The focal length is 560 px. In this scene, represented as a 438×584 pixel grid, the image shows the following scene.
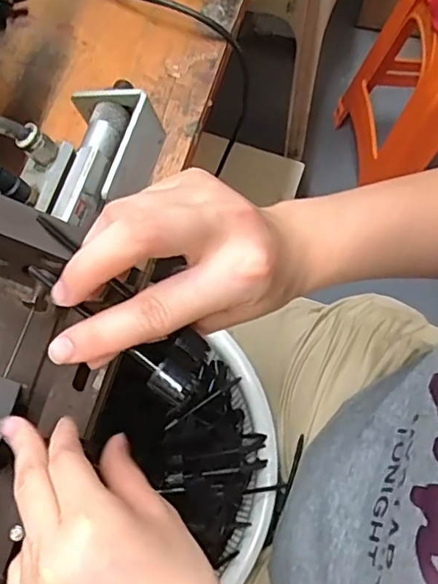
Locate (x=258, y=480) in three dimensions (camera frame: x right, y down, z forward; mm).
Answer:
(36, 175, 514)

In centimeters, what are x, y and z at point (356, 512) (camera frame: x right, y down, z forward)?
(7.1, 11.5, 29.1)

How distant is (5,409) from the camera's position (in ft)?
0.927

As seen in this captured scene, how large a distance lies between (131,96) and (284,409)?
1.028 feet

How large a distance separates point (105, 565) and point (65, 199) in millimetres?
182

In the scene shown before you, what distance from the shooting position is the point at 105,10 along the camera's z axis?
47.8cm

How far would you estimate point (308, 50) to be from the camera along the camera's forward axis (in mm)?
1087

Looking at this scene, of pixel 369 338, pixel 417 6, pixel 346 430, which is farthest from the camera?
pixel 417 6

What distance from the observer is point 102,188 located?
1.013 ft

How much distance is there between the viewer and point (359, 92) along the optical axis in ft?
4.048

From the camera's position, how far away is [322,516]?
30.2cm

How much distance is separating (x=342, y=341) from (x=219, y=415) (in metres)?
0.139

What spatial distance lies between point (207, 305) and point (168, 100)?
27.8cm

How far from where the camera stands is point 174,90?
1.477ft

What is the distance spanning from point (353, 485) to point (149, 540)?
0.131 metres

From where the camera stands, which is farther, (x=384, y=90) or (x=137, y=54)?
(x=384, y=90)

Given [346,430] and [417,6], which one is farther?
[417,6]

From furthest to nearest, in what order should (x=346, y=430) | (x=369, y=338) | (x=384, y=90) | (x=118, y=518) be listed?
(x=384, y=90) → (x=369, y=338) → (x=346, y=430) → (x=118, y=518)

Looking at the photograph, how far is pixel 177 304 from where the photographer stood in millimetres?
217

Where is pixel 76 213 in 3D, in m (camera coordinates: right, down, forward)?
(-0.078, -0.042, 0.297)

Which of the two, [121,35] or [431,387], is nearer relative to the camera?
[431,387]

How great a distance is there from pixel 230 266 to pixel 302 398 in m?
0.324

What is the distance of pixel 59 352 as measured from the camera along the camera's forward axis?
222mm
